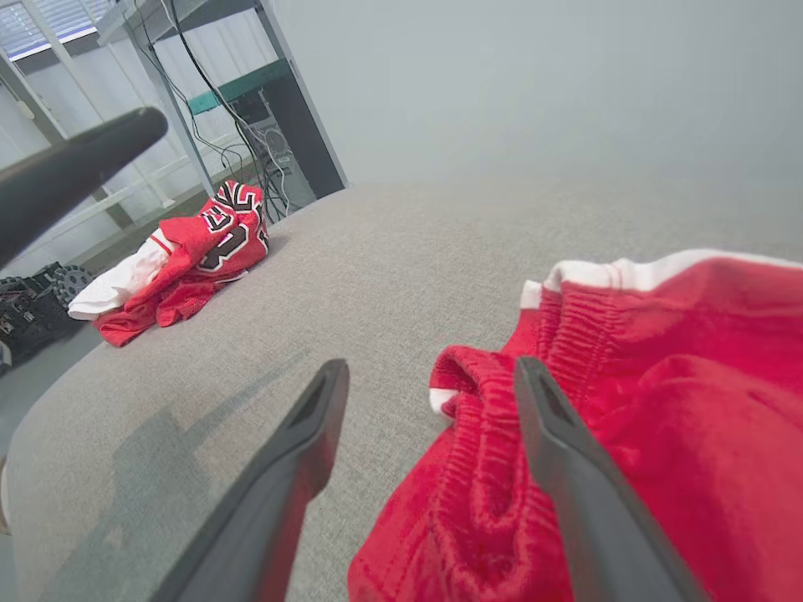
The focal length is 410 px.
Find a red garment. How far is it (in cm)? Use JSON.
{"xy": [212, 241], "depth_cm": 37.3}
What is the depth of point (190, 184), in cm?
243.2
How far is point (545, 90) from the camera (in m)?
0.574
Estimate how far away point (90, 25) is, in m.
2.046
